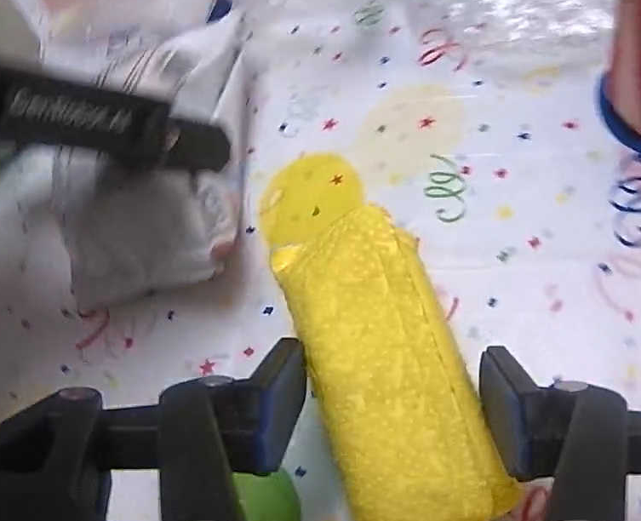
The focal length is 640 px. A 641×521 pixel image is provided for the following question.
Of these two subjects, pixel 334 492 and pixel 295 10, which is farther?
pixel 295 10

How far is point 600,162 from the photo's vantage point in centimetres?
20.5

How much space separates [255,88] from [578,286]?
6.34 inches

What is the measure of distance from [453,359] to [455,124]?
0.381 ft

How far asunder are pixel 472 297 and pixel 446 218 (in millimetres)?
31

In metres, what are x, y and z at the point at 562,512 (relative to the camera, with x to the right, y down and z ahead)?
(0.027, 0.029, 0.065)

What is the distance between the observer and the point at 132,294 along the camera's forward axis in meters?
0.214

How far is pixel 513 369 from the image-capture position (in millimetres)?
123

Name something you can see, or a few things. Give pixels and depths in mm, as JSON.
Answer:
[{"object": "yellow dotted packet", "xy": [393, 361], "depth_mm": 144}, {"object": "white packet", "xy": [155, 214], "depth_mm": 194}]

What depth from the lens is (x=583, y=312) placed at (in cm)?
18.2

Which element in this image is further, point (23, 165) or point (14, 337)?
point (23, 165)

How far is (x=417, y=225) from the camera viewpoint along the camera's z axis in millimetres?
214

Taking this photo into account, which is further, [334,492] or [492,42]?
[492,42]

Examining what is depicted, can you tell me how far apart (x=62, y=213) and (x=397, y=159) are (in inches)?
4.77

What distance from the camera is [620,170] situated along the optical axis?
0.657ft

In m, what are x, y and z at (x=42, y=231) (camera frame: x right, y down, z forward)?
(-0.126, -0.011, 0.268)

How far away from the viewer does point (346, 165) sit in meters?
0.236

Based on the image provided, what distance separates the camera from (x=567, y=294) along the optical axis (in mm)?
186
